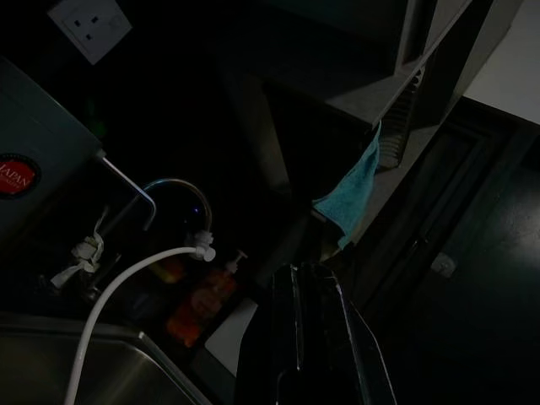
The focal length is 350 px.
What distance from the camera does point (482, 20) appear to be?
0.78 metres

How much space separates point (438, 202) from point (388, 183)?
225mm

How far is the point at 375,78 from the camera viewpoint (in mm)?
500

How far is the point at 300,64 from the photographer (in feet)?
1.78

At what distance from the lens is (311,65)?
0.54 metres

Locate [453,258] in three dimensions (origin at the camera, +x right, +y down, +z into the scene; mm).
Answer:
(561, 177, 1054)

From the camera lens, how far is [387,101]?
18.85 inches

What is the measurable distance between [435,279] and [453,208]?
24.8 cm

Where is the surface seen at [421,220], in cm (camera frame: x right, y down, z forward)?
(48.9, 6.2, 112.1)

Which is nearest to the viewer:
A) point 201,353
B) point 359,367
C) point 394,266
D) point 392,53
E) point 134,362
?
point 359,367

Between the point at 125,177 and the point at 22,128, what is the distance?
129 mm

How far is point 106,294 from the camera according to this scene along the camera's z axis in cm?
45.4

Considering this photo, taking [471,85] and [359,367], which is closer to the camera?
[359,367]

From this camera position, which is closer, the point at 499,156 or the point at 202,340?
the point at 202,340

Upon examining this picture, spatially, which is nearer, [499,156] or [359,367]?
[359,367]

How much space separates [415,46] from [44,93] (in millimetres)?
470

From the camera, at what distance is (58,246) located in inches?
21.81

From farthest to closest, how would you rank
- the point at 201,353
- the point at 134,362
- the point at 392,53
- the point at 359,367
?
the point at 201,353 > the point at 134,362 > the point at 392,53 > the point at 359,367

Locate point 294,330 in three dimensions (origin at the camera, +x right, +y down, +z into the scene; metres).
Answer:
(0.005, 0.028, 0.075)

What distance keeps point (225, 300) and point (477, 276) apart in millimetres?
761

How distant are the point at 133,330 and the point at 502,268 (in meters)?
1.03

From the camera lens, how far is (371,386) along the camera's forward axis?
6.5cm

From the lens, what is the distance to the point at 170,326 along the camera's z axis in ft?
2.56
